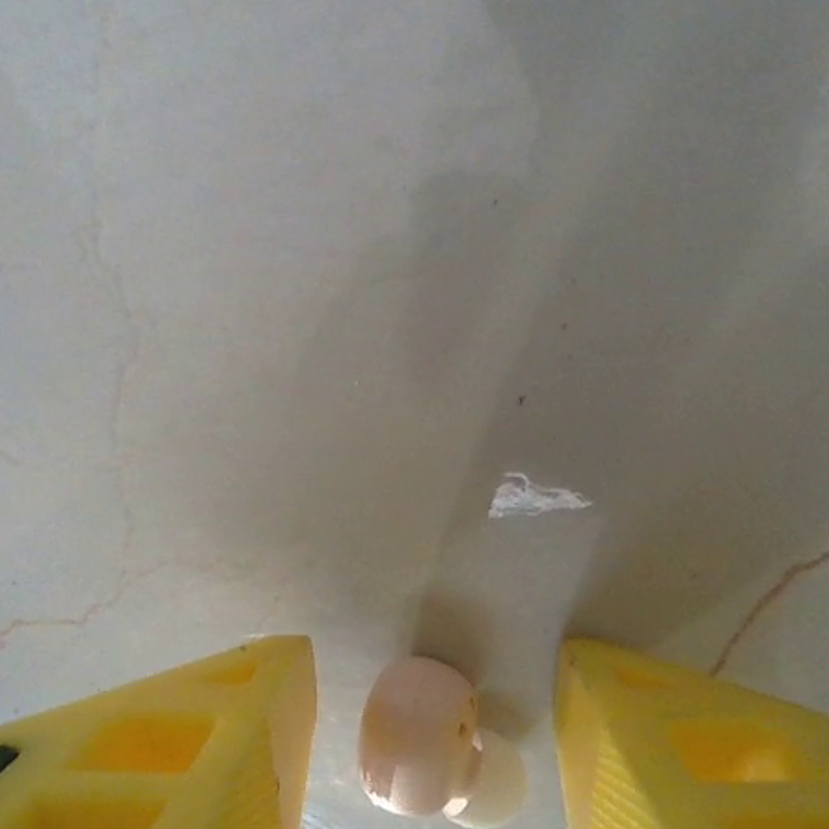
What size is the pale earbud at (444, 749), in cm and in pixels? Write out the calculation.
True size: about 1.7 cm
Endpoints: (433, 813), (459, 674)
Size in the image = sqrt((459 - 433)^2 + (813 - 674)^2) = 141 px
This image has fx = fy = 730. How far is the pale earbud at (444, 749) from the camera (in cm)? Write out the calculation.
Distance from the camera = focal length * true size / size in the image = 730 * 1.7 / 141 = 8.8 cm
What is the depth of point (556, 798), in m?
0.10
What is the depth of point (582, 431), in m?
0.07
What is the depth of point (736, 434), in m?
0.07
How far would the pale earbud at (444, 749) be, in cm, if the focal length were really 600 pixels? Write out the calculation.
Distance from the camera = focal length * true size / size in the image = 600 * 1.7 / 141 = 7.2 cm
